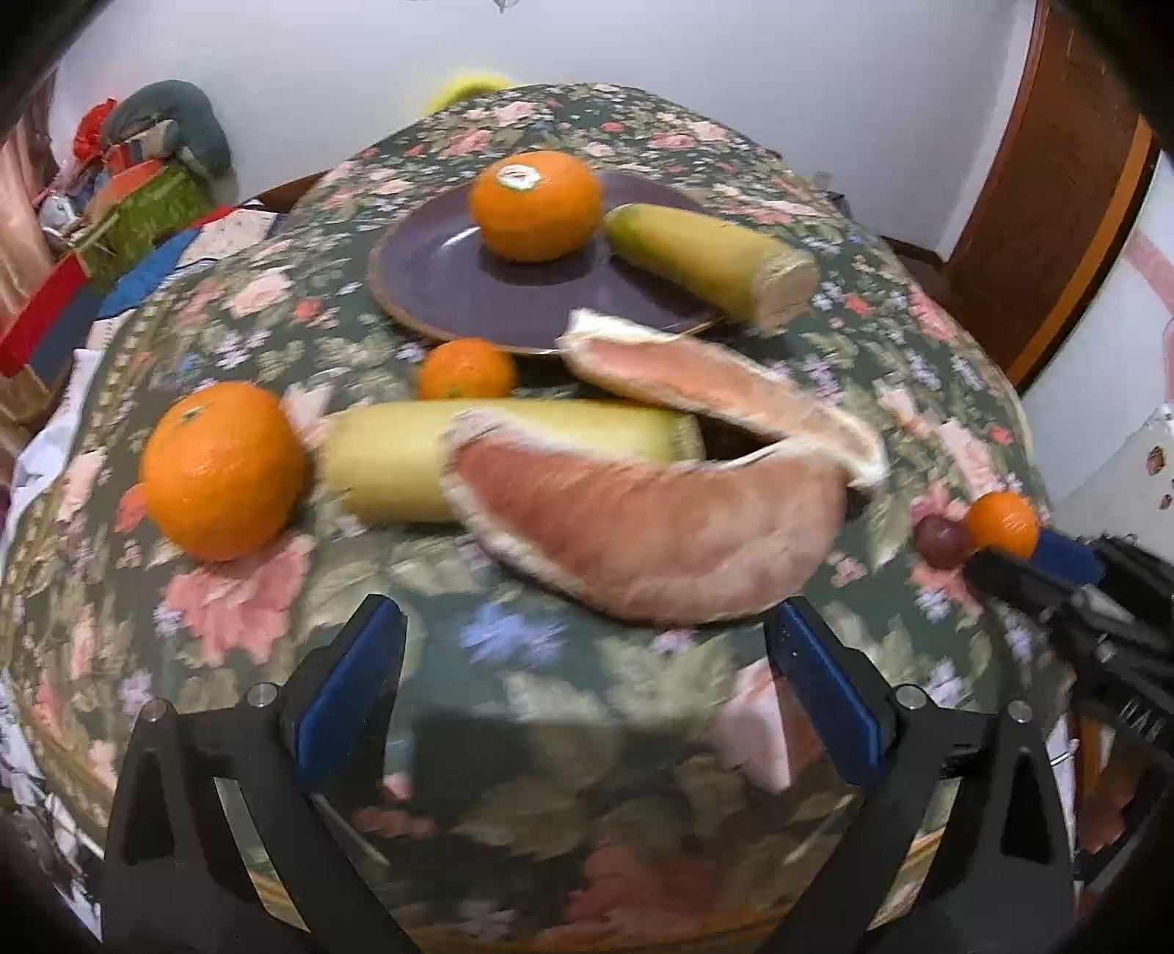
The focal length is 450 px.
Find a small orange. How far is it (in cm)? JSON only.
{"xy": [467, 371], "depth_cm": 14.0}
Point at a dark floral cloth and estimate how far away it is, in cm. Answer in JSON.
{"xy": [514, 771], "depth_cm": 8.8}
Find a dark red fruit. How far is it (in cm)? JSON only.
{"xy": [941, 541], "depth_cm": 12.1}
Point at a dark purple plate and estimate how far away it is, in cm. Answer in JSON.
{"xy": [441, 287], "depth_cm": 19.4}
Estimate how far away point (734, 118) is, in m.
1.110
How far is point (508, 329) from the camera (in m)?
0.178
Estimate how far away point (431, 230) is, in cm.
22.0
